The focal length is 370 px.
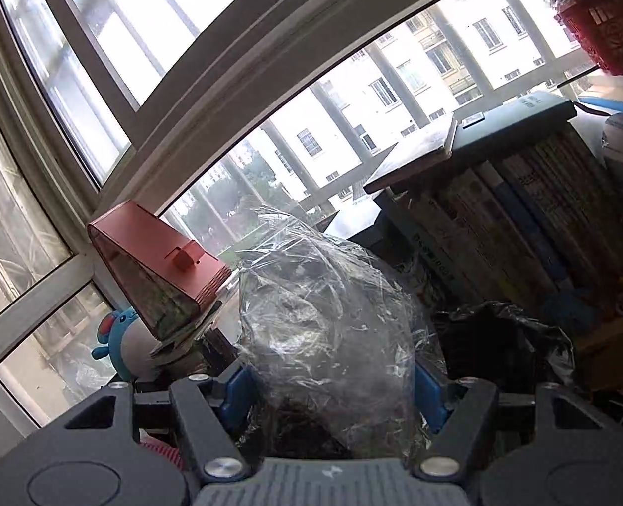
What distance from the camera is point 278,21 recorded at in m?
0.413

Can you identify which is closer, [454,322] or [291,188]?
[454,322]

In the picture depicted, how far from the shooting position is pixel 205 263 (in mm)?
605

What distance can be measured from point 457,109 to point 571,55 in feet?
0.694

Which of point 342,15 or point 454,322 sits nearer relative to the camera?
point 454,322

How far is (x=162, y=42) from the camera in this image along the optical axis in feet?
1.779

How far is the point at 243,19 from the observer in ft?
1.388

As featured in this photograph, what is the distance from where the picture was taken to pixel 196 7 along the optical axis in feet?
1.611

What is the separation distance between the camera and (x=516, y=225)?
0.347 meters

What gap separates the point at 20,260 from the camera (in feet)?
2.270

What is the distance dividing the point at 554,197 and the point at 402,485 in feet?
1.215

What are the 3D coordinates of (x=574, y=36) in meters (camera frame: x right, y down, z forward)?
(0.283, -0.246, 0.279)

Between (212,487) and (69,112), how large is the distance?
1016 mm

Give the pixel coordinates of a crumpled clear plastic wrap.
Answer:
(328, 328)

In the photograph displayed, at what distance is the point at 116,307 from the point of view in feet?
2.736

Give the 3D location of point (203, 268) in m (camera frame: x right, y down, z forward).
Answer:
(-0.179, 0.025, 0.597)

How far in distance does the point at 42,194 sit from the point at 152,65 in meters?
0.477

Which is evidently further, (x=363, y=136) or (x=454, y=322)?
(x=363, y=136)
